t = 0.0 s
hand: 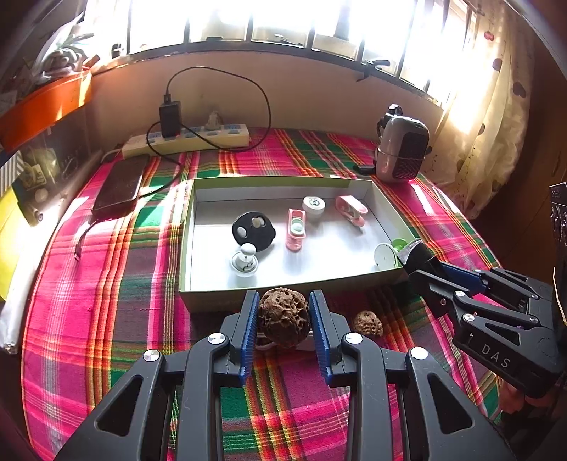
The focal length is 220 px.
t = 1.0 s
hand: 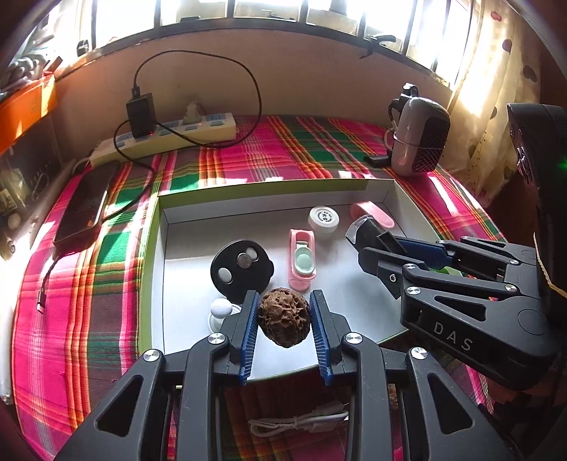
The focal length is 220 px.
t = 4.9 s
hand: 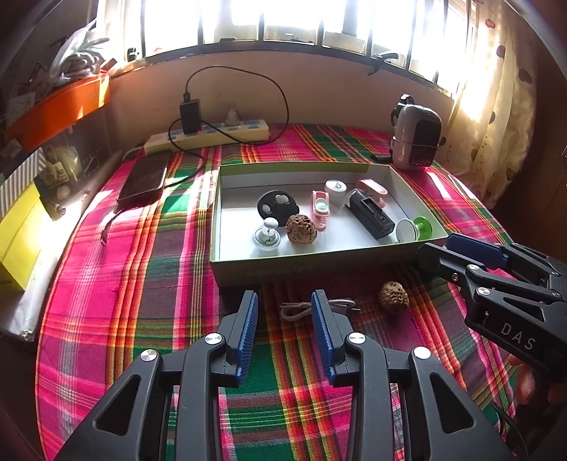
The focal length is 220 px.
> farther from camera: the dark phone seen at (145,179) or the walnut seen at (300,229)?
The dark phone
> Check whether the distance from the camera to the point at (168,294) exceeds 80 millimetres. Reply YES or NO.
YES
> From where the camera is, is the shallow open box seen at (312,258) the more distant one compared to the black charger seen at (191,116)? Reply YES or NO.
NO
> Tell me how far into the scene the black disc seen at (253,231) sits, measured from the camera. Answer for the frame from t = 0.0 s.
212 millimetres
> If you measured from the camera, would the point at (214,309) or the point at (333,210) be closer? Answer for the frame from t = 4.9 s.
The point at (214,309)
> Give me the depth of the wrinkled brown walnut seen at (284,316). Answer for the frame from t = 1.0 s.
99 millimetres
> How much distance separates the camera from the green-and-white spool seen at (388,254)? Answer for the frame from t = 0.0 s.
205 millimetres
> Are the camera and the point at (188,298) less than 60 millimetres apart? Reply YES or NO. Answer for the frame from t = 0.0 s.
NO
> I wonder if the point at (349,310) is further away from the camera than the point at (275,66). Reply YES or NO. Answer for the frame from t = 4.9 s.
NO
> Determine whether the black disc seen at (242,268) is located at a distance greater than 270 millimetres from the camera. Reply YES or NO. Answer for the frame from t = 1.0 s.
NO
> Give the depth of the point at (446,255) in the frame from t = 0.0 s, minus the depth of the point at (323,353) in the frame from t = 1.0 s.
185 millimetres
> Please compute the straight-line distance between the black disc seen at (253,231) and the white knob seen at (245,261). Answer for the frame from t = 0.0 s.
40 millimetres
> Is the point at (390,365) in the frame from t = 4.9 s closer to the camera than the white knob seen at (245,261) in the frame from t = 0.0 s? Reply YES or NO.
YES
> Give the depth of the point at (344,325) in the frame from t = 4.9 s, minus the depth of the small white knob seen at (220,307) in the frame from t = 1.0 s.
-27 millimetres
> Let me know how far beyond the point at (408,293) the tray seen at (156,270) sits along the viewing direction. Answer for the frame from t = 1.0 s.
54 millimetres
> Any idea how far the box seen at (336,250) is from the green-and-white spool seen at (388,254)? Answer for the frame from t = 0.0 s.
57 millimetres
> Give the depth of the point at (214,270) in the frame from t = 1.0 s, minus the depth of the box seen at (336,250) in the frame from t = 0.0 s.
-97 millimetres
